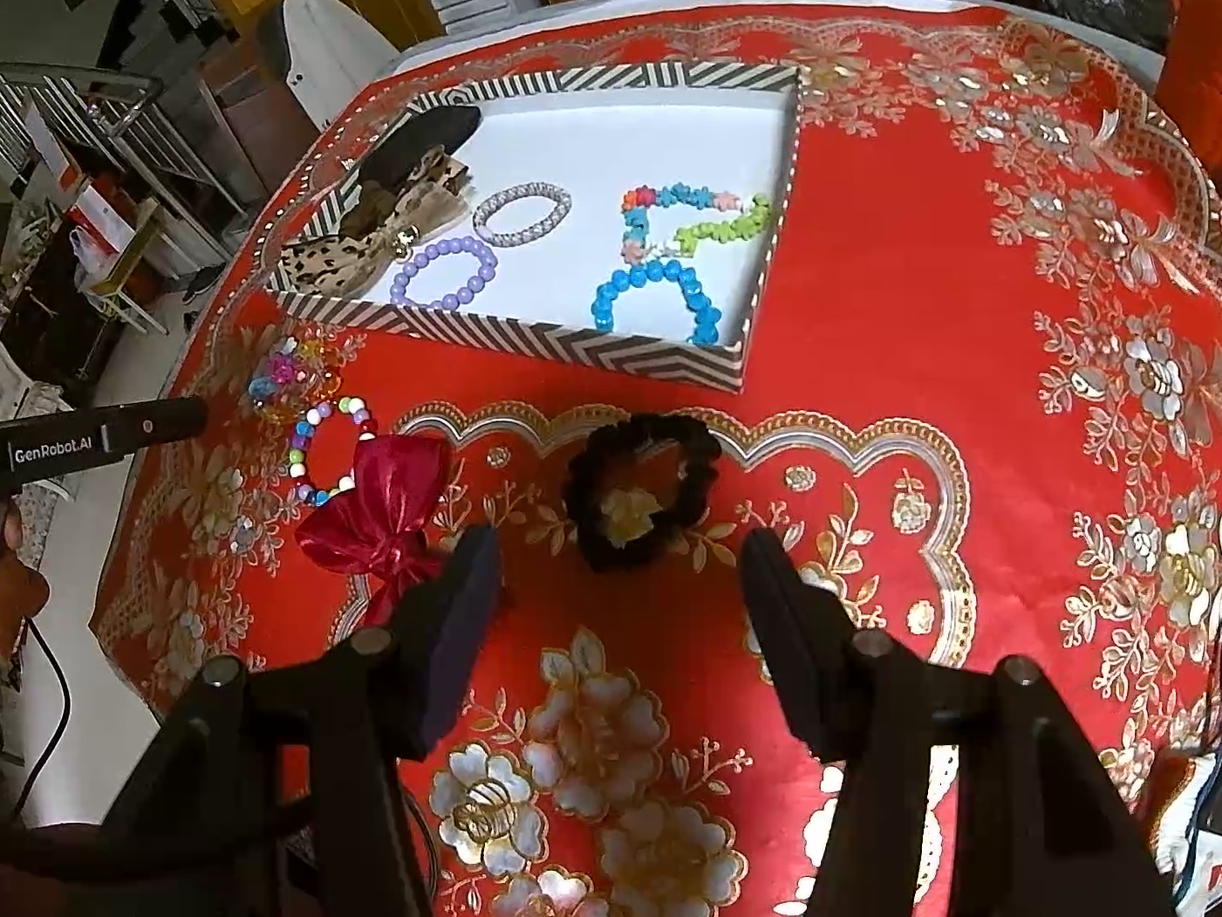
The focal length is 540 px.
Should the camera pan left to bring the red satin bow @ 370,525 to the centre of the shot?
Yes.

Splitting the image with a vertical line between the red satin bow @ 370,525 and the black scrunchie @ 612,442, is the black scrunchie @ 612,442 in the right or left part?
Right.

